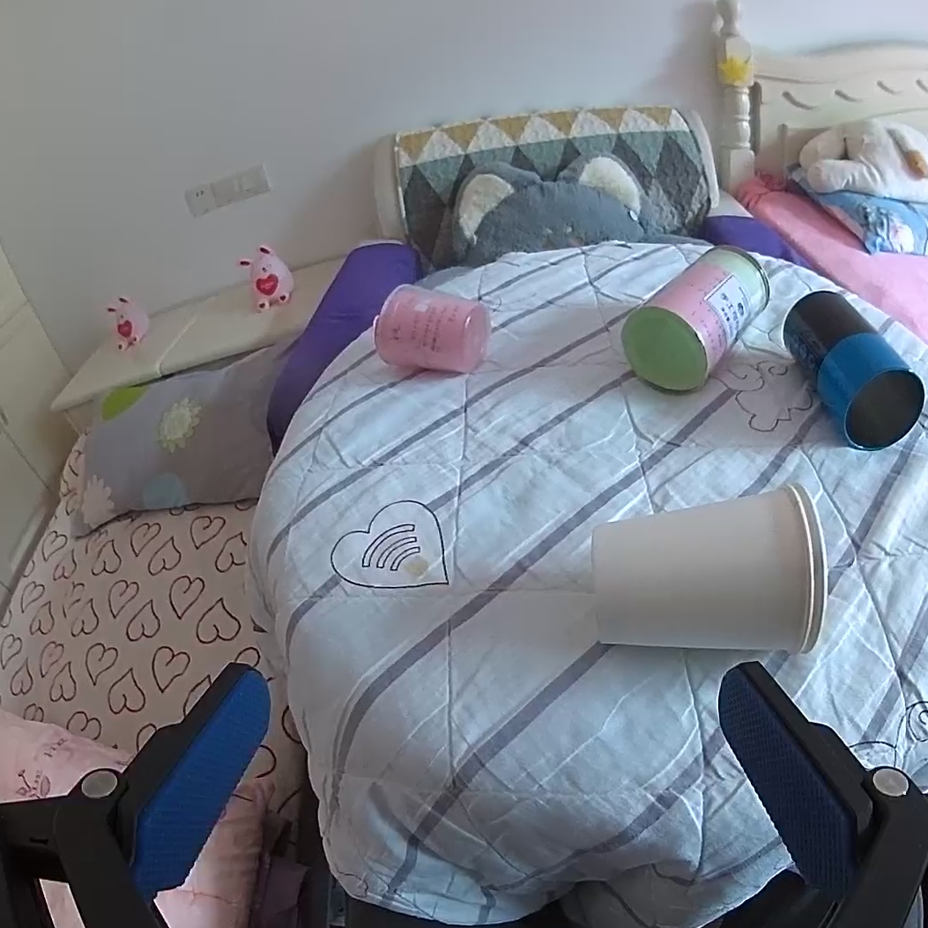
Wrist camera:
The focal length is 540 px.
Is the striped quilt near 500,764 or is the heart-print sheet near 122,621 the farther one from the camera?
I'd go with the heart-print sheet.

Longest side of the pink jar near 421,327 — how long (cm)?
Looks like 8.3 cm.

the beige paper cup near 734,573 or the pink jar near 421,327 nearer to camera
That would be the beige paper cup.

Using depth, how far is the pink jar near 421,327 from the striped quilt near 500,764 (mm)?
About 294 mm apart.

